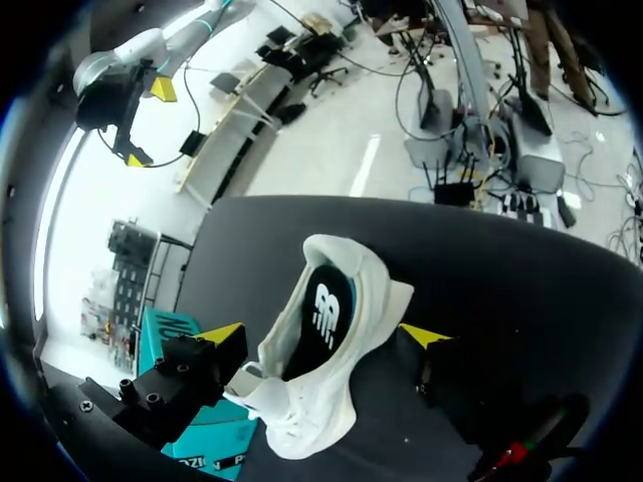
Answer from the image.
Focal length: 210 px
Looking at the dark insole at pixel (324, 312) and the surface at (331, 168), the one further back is the surface at (331, 168).
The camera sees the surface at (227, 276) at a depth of 462 millimetres.
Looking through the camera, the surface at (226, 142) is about 2706 millimetres away.
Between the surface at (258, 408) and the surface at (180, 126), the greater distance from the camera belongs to the surface at (180, 126).
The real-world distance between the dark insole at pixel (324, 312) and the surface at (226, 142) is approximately 3345 millimetres.
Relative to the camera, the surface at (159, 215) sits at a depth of 2153 millimetres.
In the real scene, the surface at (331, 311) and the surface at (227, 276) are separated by 367 millimetres, point to point.
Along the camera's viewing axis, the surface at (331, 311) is 177 millimetres out.
